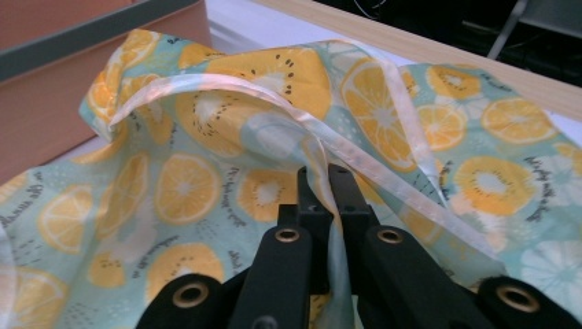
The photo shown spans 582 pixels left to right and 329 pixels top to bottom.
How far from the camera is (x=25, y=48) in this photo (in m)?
0.19

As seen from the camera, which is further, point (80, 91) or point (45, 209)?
point (80, 91)

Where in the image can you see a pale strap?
(302, 117)

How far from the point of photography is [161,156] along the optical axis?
7.05 inches

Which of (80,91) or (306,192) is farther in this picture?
(80,91)

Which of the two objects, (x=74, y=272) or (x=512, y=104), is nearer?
(x=74, y=272)

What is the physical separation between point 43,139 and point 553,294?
0.36 metres

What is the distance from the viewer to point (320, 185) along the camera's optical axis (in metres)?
0.09

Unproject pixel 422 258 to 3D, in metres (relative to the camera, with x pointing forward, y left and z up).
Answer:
(0.061, -0.027, -0.019)

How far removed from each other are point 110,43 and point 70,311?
186 mm

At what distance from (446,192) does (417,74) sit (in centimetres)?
12.4

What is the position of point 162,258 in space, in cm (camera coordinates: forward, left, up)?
(17.2, 7.4, -5.5)

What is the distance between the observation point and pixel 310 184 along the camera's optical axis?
8.9 cm

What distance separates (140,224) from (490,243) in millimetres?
216

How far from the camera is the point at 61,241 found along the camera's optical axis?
0.14 metres

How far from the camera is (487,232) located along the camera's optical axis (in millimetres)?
191

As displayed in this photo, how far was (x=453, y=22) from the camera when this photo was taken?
5.170ft

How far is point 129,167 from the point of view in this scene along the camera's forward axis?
17.1 cm
